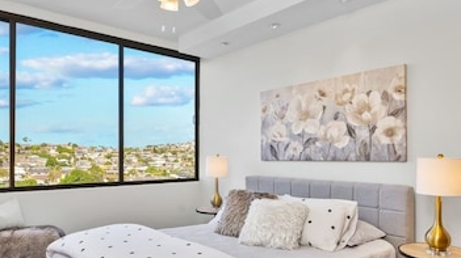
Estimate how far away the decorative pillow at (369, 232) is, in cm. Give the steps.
Edge pixels: (351, 236), (386, 236)
Physical size: about 29.0 cm
Size in the image = 386 - 351 = 35 px
Focal length: about 370 px
Depth = focal length * physical size / size in the image = 370 * 29.0 / 35 = 306.6 cm
